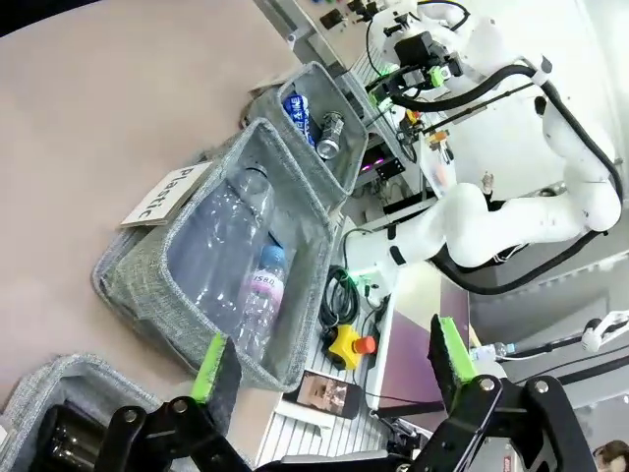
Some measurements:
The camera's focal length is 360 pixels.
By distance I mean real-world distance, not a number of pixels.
How far are the spot at pixel [107, 446] and the spot at pixel [79, 377] from each other? 23.9 cm.
Check: the spot at pixel [575, 180] nearer than 100 cm to camera? Yes.
Estimate the true distance between the spot at pixel [248, 276] and the spot at pixel [519, 334]. 329.1 cm.
Guess how far the spot at pixel [107, 446] is from the lens. 7.5 cm.
Which of the two, the spot at pixel [79, 377] or the spot at pixel [248, 276], is further from the camera? The spot at pixel [248, 276].
Tell me how far into the scene the spot at pixel [149, 118] sits, measured from the camera. 42.4 cm.
How far does the camera sit from the spot at pixel [434, 256]? 92.8 cm.
What is the distance between the camera and the spot at pixel [519, 334]? 289.8 cm.
